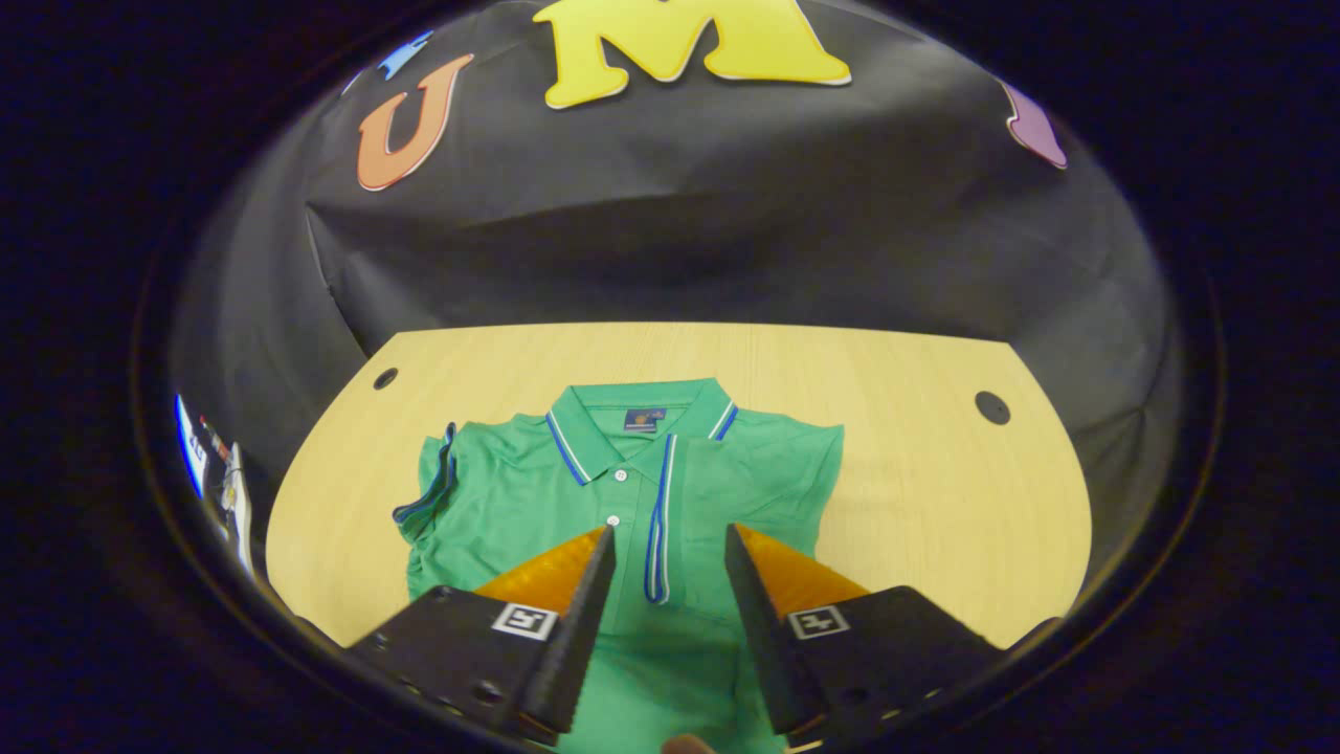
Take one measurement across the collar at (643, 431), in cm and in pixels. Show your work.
Actual size ~ 14.6 cm
Edges: (554, 436), (727, 427)
Size in the image = sqrt((727 - 554)**2 + (436 - 427)**2) = 173 px
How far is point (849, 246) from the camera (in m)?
0.312
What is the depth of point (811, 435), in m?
0.251
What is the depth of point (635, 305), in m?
0.440
